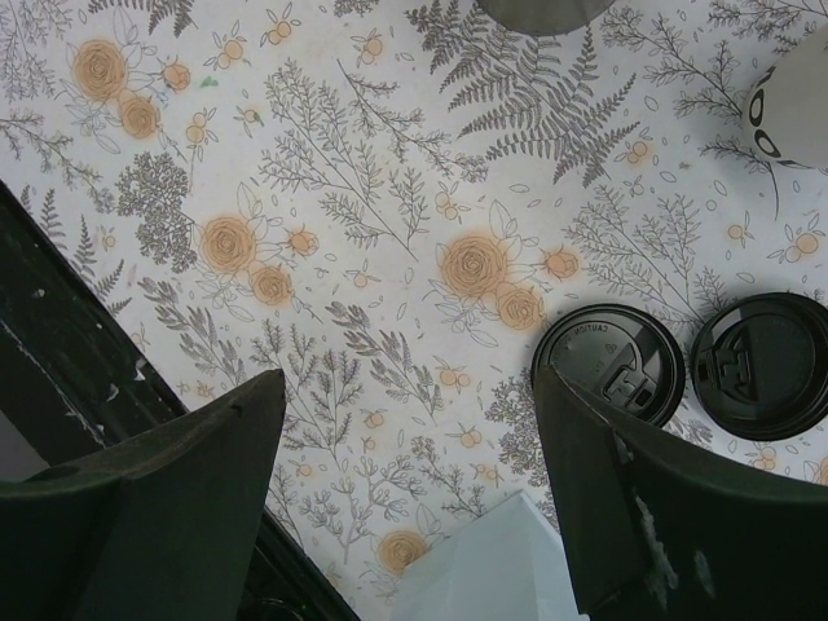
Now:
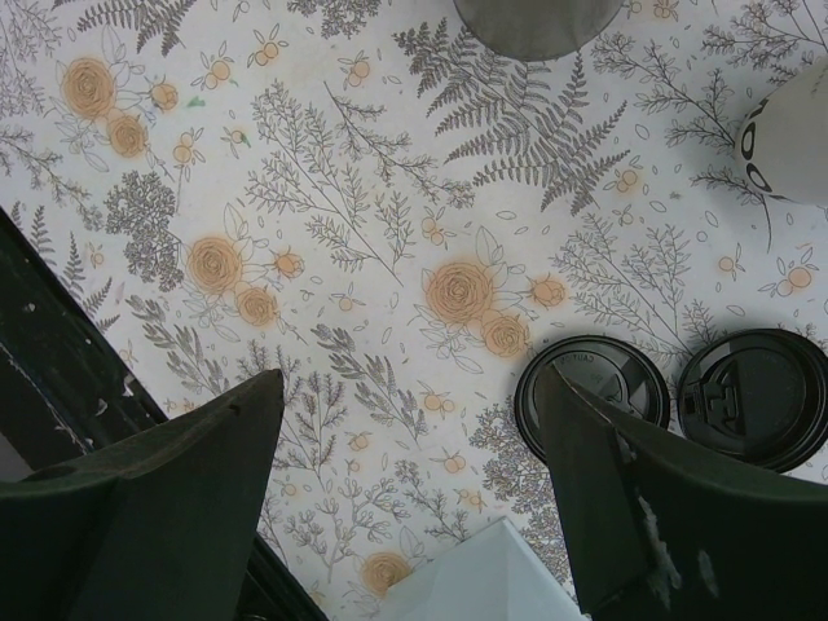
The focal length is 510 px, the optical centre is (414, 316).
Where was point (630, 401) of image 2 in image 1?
[644, 370]
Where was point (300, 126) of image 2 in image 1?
[314, 104]
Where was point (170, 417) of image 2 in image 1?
[182, 402]
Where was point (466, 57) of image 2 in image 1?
[478, 33]
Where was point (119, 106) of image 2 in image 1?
[131, 87]
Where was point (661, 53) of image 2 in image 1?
[669, 26]
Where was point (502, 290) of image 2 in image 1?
[516, 263]
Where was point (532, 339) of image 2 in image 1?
[546, 311]
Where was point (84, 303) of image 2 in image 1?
[95, 287]
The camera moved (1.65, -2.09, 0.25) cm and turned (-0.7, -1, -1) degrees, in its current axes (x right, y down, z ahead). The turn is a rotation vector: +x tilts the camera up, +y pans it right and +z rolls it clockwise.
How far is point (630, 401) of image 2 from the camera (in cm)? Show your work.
Match in image 1: (644, 370)
Lens distortion: small
Without the rotation = (644, 370) rotated by (0.7, 1, 1) degrees = (654, 368)
Parallax in y = 368 − 401 = -33 px
Pixels from centre = 368 − 316 = 52 px
Depth = (focal length × move down − pixels from centre × move ahead) ÷ parallax = (510 × (-2.09) − 52 × 0.25) ÷ (-33) = (-1065.9 − 13) ÷ (-33) = -1078.9 ÷ (-33) = 32.7 cm
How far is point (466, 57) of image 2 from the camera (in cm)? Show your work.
Match in image 1: (478, 33)
Lens distortion: small
Without the rotation = (478, 33) rotated by (0.7, 1, 1) degrees = (493, 25)
Parallax in y = 25 − 57 = -32 px
Pixels from centre = 25 − 316 = -291 px
Depth = (focal length × move down − pixels from centre × move ahead) ÷ parallax = (510 × (-2.09) − (-291) × 0.25) ÷ (-32) = (-1065.9 − (-72.75)) ÷ (-32) = -993.15 ÷ (-32) = 31.0 cm
